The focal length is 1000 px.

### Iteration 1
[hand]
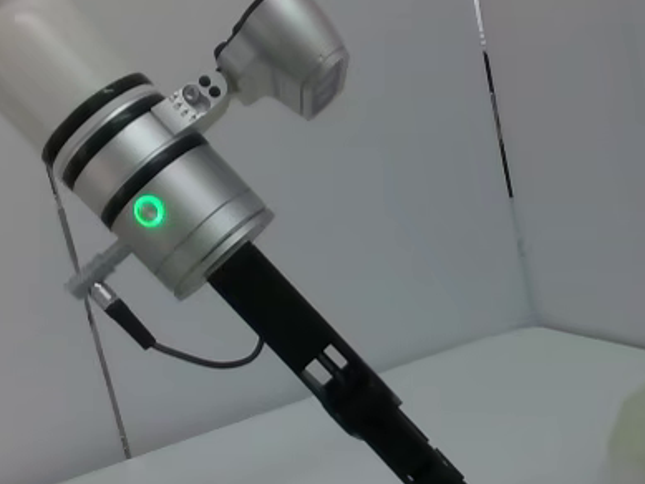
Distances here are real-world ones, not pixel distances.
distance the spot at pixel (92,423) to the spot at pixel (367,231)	28.8 cm
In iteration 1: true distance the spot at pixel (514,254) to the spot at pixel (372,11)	26.7 cm
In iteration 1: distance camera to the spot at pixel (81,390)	83.9 cm

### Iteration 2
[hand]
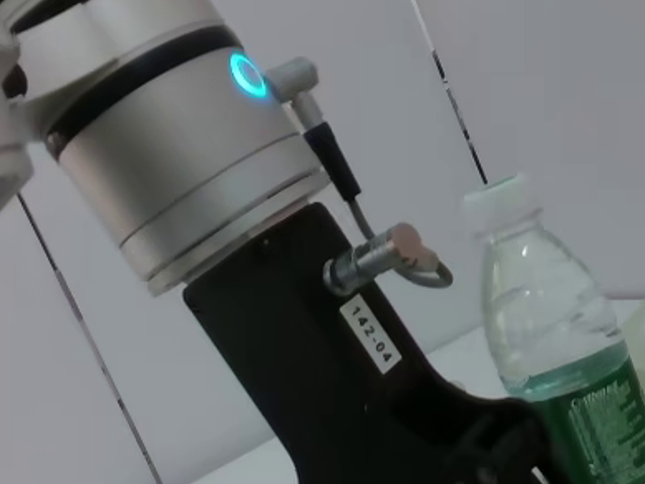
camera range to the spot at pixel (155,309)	87.8 cm
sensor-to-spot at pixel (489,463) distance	25.8 cm
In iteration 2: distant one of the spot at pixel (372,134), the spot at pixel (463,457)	The spot at pixel (372,134)

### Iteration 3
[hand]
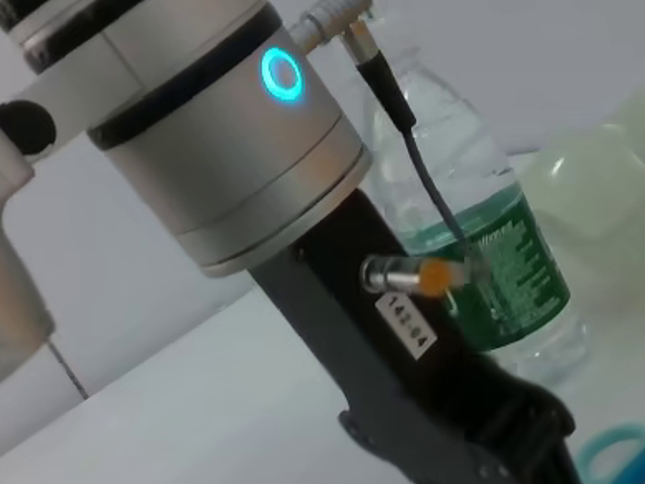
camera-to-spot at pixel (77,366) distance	86.5 cm
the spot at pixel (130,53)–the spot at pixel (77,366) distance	66.3 cm
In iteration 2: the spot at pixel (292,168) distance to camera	27.3 cm

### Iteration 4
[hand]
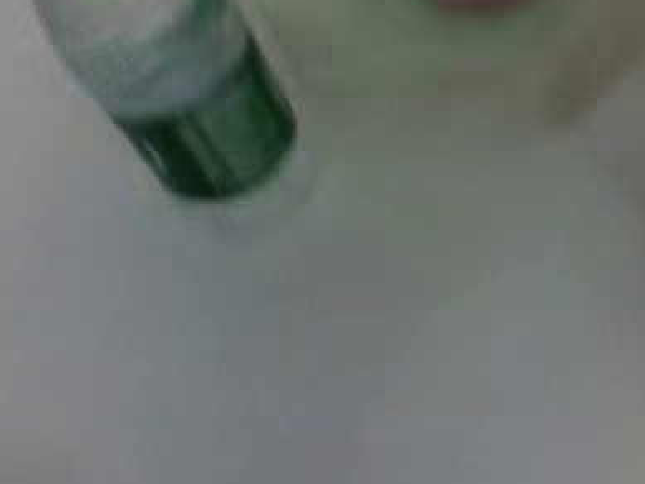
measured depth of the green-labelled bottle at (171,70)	33.2 cm
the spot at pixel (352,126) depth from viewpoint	43.0 cm
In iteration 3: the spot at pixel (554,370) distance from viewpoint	44.3 cm
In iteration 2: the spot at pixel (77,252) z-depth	85.6 cm
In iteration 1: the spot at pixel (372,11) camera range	88.4 cm
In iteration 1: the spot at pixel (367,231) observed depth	90.8 cm
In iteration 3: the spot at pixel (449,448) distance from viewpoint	27.9 cm
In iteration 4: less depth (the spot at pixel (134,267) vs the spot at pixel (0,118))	The spot at pixel (134,267)
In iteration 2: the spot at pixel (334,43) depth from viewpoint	92.9 cm
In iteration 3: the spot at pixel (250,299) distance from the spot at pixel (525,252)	48.3 cm
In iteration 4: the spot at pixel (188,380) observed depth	38.1 cm
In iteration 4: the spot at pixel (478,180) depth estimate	39.4 cm
